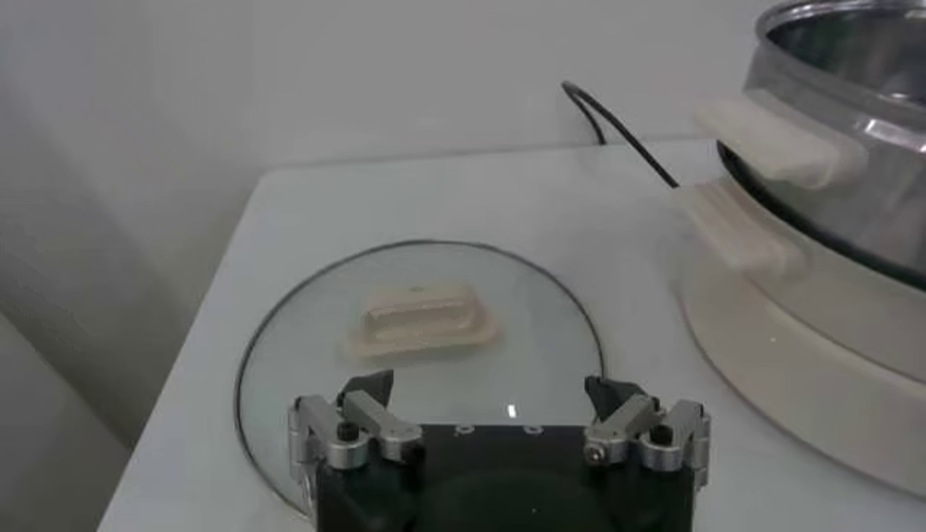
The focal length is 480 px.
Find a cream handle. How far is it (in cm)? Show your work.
Location: (420, 321)
Edges: (358, 325), (486, 310)
Size in the image = √((486 - 358)² + (325 - 310)²) = 129 px
Actual size ≈ 9.3 cm
Depth = focal length × actual size / size in the image = 480 × 9.3 / 129 = 34.6 cm
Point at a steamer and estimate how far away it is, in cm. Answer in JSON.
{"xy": [839, 145], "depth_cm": 21.8}
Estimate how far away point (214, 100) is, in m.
0.535
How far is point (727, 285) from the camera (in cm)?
31.9
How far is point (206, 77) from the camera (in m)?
0.519
